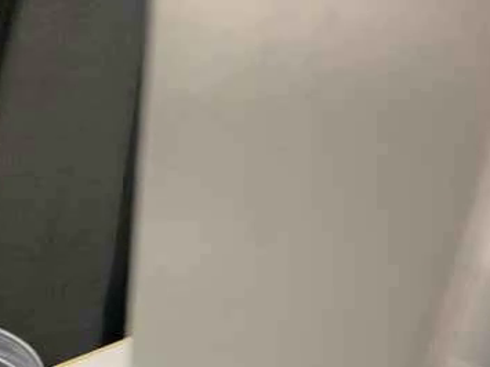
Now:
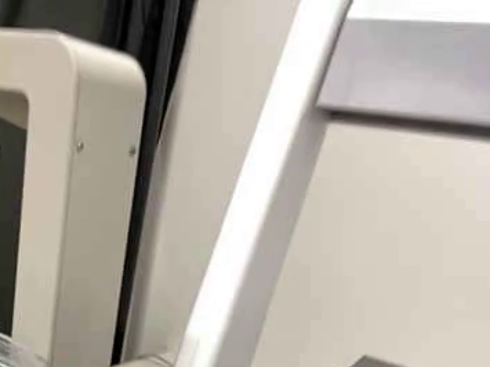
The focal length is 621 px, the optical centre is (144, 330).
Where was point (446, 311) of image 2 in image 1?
out of view
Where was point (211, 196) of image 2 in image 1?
out of view
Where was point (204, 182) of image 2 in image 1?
out of view
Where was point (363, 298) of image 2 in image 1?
out of view
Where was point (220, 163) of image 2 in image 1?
out of view
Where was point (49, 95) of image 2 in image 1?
out of view
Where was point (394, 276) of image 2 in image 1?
out of view
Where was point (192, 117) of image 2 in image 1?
out of view
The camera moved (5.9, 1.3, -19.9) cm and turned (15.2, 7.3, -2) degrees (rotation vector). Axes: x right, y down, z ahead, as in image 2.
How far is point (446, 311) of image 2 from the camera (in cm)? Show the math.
In image 1: out of view, so can't triangulate
Depth ~ 83.7 cm
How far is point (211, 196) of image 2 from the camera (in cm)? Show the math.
In image 1: out of view, so can't triangulate
Depth ~ 104.4 cm
